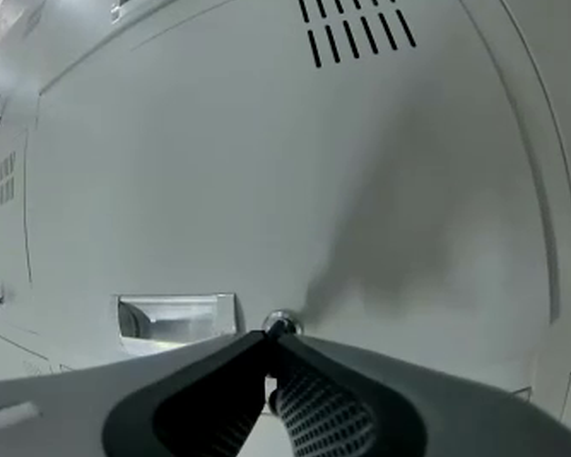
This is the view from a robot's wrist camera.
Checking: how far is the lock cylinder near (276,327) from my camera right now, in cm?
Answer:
14.0 cm
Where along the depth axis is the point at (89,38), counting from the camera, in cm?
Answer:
18.5 cm
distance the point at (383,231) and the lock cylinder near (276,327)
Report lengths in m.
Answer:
0.078 m
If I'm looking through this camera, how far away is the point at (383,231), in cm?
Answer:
12.5 cm
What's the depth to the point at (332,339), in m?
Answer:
0.134 m
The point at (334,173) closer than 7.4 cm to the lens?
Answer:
no
